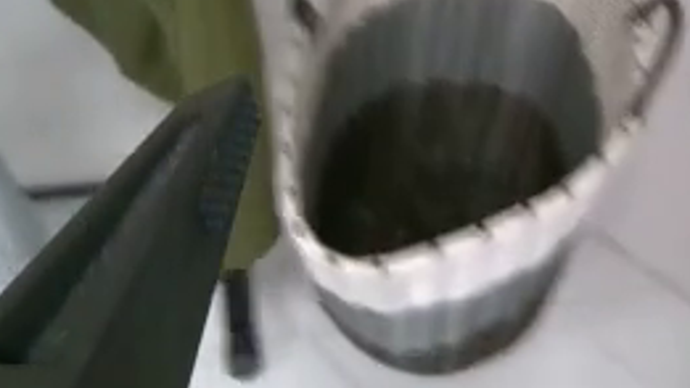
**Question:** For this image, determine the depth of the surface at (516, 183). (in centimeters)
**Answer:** 118.9 cm

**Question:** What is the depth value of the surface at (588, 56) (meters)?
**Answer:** 0.994 m

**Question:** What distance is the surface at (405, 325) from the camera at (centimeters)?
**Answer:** 86.5 cm

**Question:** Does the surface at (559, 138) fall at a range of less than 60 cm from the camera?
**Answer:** nope

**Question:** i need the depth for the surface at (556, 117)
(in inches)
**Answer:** 43.7 in

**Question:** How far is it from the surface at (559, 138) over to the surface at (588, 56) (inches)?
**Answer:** 5.9 in

